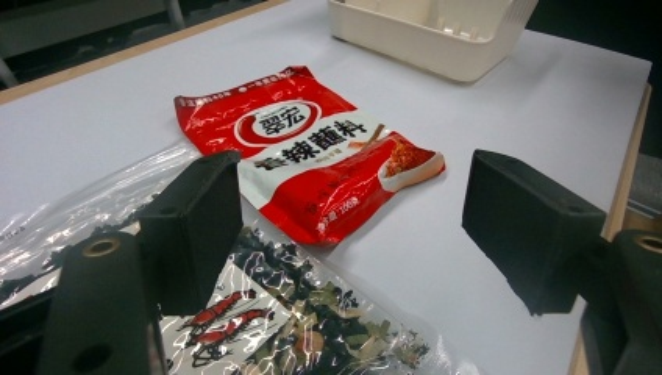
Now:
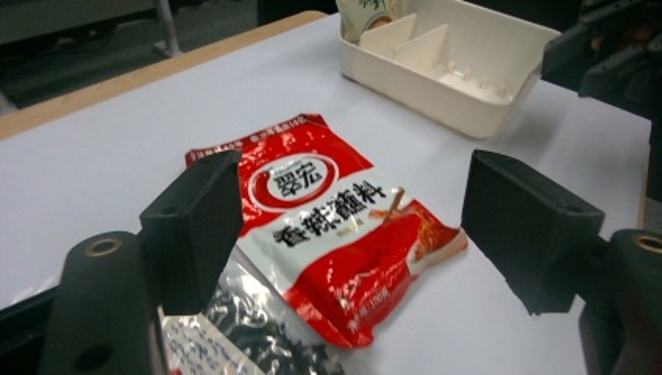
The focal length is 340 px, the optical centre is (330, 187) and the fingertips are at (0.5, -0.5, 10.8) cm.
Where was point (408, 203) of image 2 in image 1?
[387, 135]
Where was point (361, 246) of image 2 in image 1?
[336, 167]
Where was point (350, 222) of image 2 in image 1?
[329, 151]
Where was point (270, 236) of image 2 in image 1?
[251, 164]
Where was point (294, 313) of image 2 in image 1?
[267, 220]
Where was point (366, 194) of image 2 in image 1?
[346, 129]
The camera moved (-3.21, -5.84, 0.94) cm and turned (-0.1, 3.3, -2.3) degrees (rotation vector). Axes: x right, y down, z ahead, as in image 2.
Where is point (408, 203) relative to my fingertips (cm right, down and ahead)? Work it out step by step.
In image 1: (387, 135)
Lens distortion: small
Corrected for the turn = (387, 135) rotated by (0.1, -3.3, 2.3) degrees = (369, 137)
Shift in y = 137 − 203 = -66 px
Pixels from centre = 137 − 187 = -50 px
Depth = (focal length × move down − pixels from centre × move ahead) ÷ shift = (340 × (-5.84) − (-50) × 0.94) ÷ (-66) = (-1985.6 − (-47)) ÷ (-66) = -1938.6 ÷ (-66) = 29.4 cm
Right of the camera = (x − centre x) × depth ÷ focal length = (408 − 330) × 29.4 ÷ 340 = 6.7 cm
Down from the camera = (y − centre y) × depth ÷ focal length = (203 − 187) × 29.4 ÷ 340 = 1.4 cm
From the fingertips = (right, down, depth) − fingertips = (6.7, 1.4, 29.4) − (0.5, -0.5, 10.8) = (6.2, 1.9, 18.6) cm
Between the fingers? no
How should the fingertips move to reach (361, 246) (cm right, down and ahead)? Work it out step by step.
In image 1: (336, 167)
Lens distortion: small
Corrected for the turn = (336, 167) rotated by (0.1, -3.3, 2.3) degrees = (317, 166)
Shift in y = 166 − 246 = -80 px
Pixels from centre = 166 − 187 = -21 px
Depth = (focal length × move down − pixels from centre × move ahead) ÷ shift = (340 × (-5.84) − (-21) × 0.94) ÷ (-80) = (-1985.6 − (-19.74)) ÷ (-80) = -1965.86 ÷ (-80) = 24.6 cm
Right of the camera = (x − centre x) × depth ÷ focal length = (361 − 330) × 24.6 ÷ 340 = 2.2 cm
Down from the camera = (y − centre y) × depth ÷ focal length = (246 − 187) × 24.6 ÷ 340 = 4.3 cm
From the fingertips = (right, down, depth) − fingertips = (2.2, 4.3, 24.6) − (0.5, -0.5, 10.8) = (1.7, 4.8, 13.8) cm
Between the fingers? no
